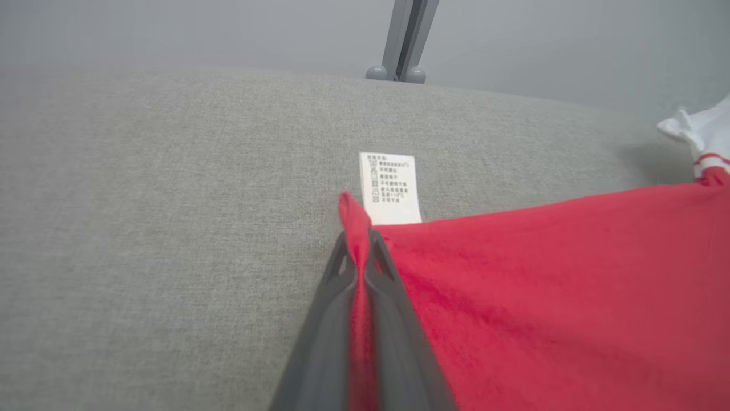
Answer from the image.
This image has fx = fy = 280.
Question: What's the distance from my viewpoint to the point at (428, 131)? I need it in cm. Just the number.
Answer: 20.2

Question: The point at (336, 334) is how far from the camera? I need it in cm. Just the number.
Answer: 6.3

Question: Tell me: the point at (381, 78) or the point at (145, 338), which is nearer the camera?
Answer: point at (145, 338)

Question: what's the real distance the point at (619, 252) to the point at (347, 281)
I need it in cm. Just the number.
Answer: 14.3

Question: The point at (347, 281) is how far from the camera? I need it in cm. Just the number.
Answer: 7.7

